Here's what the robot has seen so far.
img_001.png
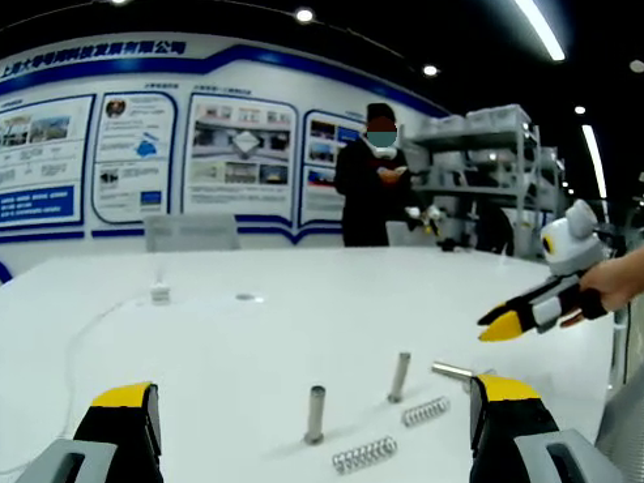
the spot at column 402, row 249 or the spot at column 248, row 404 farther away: spot at column 402, row 249
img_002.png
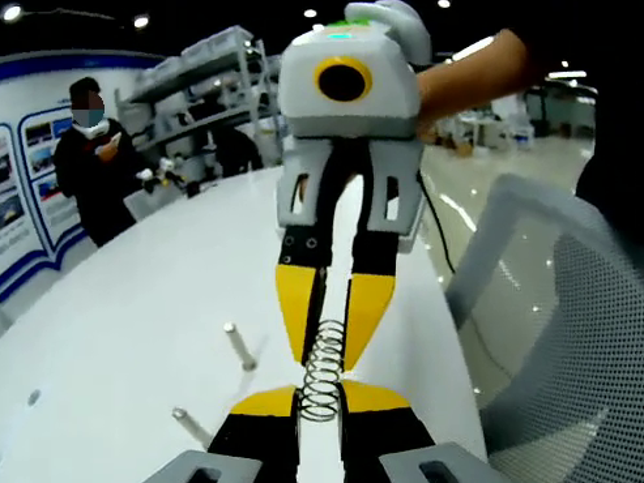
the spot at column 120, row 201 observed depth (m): 1.2
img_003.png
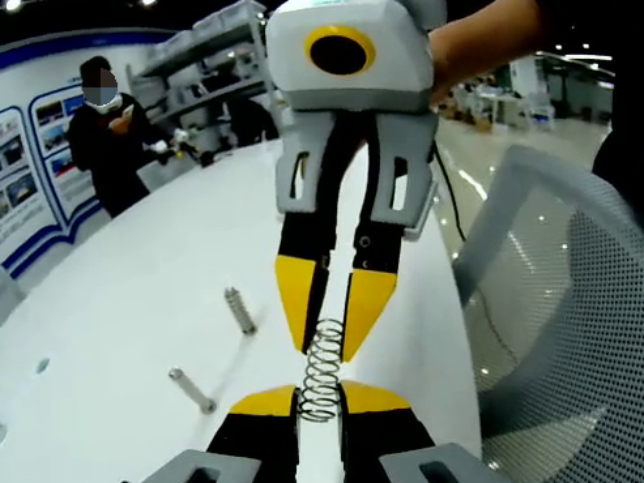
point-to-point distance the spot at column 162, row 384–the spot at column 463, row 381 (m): 0.3
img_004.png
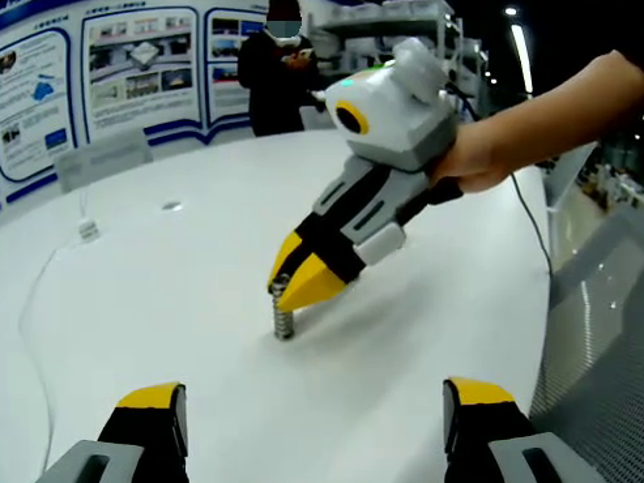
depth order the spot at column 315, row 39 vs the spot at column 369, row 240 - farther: spot at column 315, row 39
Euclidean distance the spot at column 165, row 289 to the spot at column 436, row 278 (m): 0.3
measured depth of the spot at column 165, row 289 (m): 0.3
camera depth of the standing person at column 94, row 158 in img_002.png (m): 1.0
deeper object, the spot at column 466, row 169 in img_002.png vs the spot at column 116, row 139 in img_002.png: spot at column 466, row 169 in img_002.png
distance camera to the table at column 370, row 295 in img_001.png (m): 0.6
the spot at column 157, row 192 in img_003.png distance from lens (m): 1.1
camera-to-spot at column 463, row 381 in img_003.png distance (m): 0.2
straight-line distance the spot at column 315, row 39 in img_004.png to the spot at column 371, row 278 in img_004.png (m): 3.0
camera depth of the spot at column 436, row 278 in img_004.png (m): 0.3
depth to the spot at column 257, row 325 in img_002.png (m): 0.3
